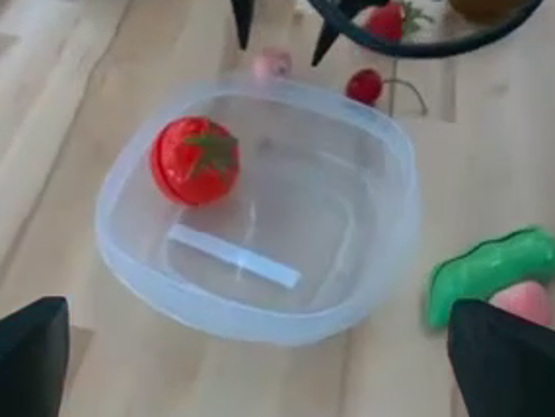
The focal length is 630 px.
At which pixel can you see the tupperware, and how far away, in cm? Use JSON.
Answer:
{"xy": [357, 248], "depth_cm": 39.1}

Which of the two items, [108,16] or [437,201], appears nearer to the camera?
[437,201]

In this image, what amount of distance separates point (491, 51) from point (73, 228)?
346mm

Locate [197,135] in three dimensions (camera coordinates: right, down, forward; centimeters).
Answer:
(-4.8, -4.3, 37.0)

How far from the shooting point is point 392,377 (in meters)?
0.345

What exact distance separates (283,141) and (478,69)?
0.167 m

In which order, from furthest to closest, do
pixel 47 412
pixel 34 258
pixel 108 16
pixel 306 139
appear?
pixel 108 16 → pixel 306 139 → pixel 34 258 → pixel 47 412

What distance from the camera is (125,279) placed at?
33.0 cm

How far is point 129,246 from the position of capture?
14.87 inches

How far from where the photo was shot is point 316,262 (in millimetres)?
384

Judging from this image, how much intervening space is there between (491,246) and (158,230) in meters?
0.196

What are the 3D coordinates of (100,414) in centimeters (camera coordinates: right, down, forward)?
(-9.4, 10.8, 32.3)

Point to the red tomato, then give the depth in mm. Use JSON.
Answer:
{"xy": [197, 162], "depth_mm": 369}

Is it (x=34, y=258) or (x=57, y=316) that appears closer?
(x=57, y=316)

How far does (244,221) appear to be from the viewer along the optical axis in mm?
400

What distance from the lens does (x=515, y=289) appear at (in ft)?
1.169

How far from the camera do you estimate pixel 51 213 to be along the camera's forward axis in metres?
0.402

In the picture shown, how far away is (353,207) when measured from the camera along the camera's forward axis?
412 mm

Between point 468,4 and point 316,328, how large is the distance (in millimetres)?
329
